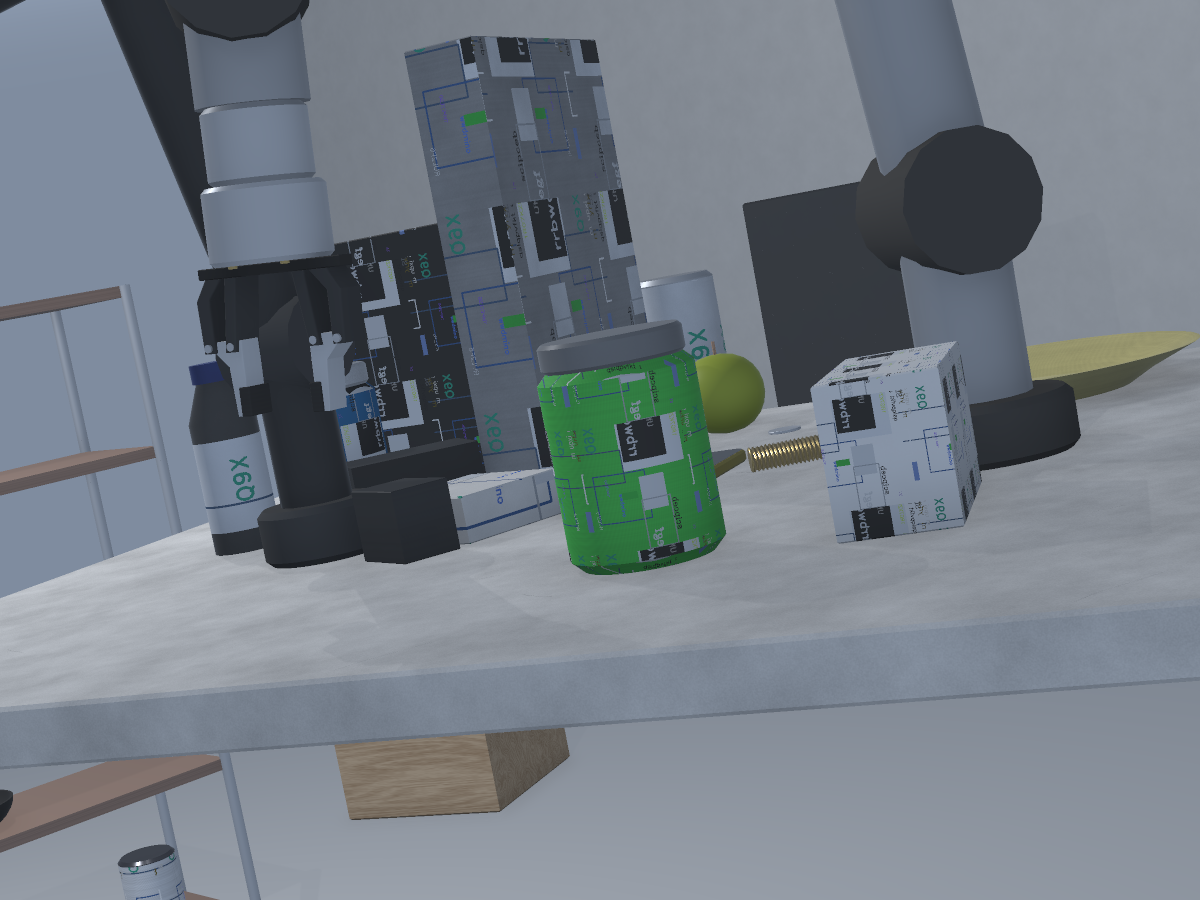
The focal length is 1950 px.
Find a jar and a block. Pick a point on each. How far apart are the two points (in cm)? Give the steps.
Jar: pixel (630, 448), depth ≈ 94.2 cm
Block: pixel (406, 520), depth ≈ 112.2 cm
Offset across the image ≈ 13.3 cm
Depth offset = 112.2 − 94.2 = 18.0 cm
Distance = √(offset across the image² + depth offset²) = √(13.3² + 18.0²) = 22.4 cm
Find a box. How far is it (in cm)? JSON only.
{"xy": [523, 217], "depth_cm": 131.3}
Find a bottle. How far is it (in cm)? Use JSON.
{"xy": [228, 463], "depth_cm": 130.2}
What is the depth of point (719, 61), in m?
4.746
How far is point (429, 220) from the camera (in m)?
5.703
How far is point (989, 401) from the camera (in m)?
1.078
